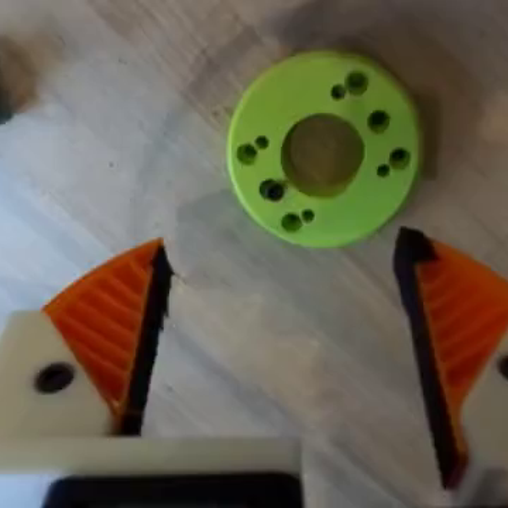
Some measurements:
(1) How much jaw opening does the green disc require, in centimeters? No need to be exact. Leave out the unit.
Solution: 9
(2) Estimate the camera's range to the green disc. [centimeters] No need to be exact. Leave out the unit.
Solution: 23
